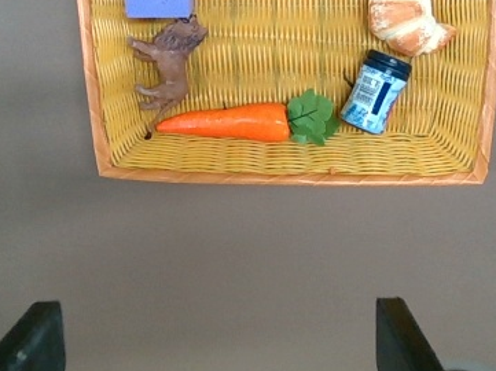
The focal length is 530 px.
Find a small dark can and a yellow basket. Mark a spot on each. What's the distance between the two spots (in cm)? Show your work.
Small dark can: at (374, 92), depth: about 52.6 cm
Yellow basket: at (98, 29), depth: about 50.9 cm
Gap across the image: about 27.5 cm
Depth gap = 52.6 - 50.9 = 1.7 cm
Total distance = sqrt(gap across the image^2 + depth gap^2) = sqrt(27.5^2 + 1.7^2) = 27.6 cm
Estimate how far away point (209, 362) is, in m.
0.65
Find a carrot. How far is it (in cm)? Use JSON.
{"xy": [226, 121], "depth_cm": 55.7}
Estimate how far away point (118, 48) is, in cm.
53.9
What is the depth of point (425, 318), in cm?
62.5
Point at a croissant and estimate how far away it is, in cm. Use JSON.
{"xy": [410, 6], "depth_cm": 50.5}
